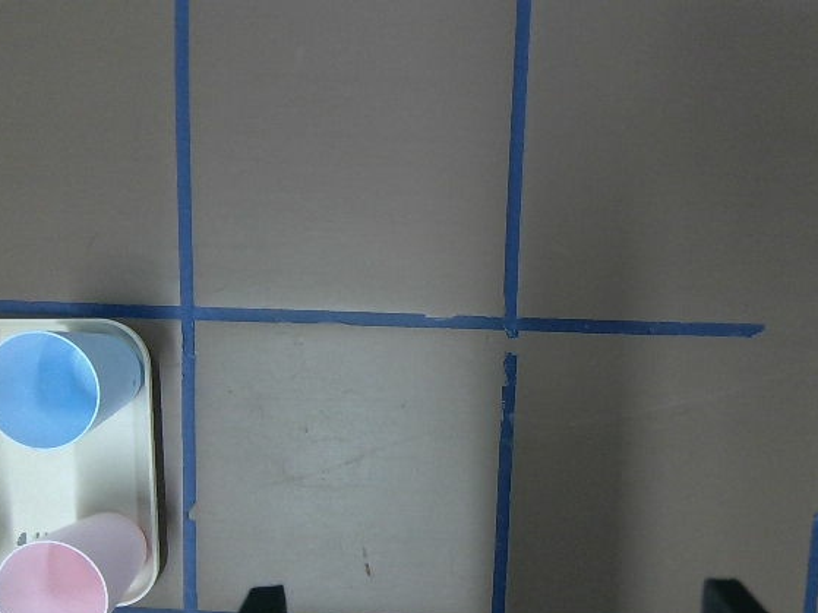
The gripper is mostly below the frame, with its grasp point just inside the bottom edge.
What distance lies between the cup at column 62, row 584 and the tips of the gripper (cm)? ~43.2 cm.
